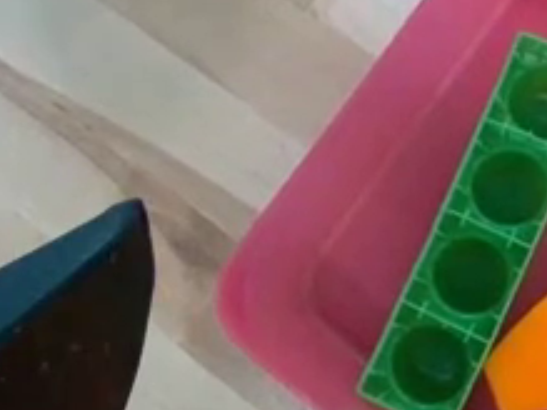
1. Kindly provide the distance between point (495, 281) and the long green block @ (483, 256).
roughly 0.3 in
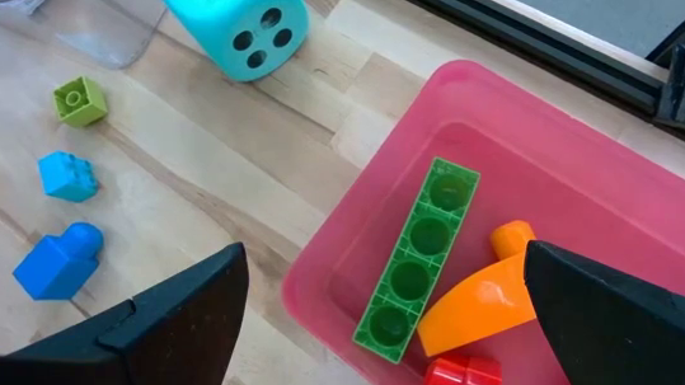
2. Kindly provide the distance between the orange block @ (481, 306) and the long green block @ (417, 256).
roughly 1.9 in
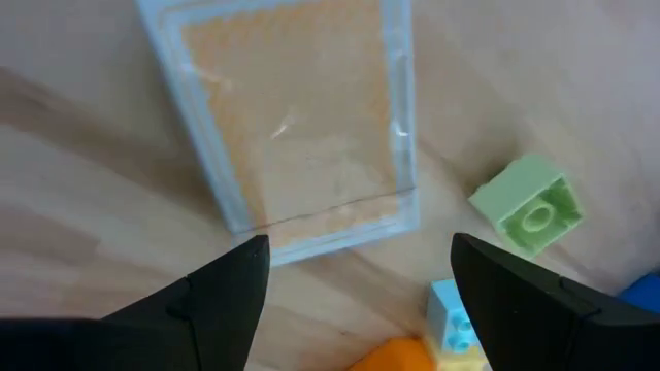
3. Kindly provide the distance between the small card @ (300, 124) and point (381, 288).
roughly 3.8 in
